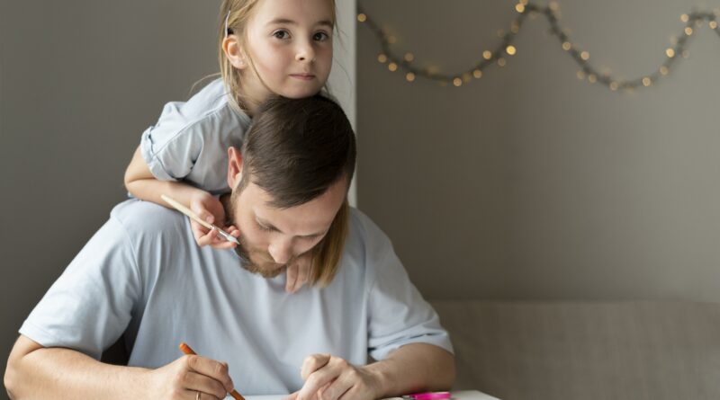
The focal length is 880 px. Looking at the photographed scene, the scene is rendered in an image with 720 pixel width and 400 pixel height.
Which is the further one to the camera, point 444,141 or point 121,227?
point 444,141

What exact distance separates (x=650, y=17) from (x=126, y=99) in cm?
189

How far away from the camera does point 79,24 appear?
68.6 inches

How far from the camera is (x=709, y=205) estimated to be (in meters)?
3.00

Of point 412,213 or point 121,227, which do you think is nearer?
point 121,227

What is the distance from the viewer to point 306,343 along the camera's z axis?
5.09 feet

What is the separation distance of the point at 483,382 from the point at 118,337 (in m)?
1.27

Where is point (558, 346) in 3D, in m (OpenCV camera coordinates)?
(0.57, 0.42, 2.52)

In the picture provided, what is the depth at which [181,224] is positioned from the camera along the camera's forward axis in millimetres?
1520

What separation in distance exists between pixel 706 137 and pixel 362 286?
183cm

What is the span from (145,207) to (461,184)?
1.52 m

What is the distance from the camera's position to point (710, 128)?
2.98 m

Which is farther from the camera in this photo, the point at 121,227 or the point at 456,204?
the point at 456,204

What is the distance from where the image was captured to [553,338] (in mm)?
2551

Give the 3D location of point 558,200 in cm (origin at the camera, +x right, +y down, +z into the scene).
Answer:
(66, 0, 292)

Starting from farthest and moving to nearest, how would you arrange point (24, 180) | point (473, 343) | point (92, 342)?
point (473, 343)
point (24, 180)
point (92, 342)

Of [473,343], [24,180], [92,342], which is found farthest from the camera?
[473,343]

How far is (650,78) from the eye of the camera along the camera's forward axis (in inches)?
116

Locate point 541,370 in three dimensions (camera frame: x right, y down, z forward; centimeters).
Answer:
(51, 48, 245)

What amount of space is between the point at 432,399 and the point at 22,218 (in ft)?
2.83

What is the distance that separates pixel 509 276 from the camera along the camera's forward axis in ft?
9.53

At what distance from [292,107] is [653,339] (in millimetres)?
1650

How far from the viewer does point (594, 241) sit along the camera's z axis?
116 inches
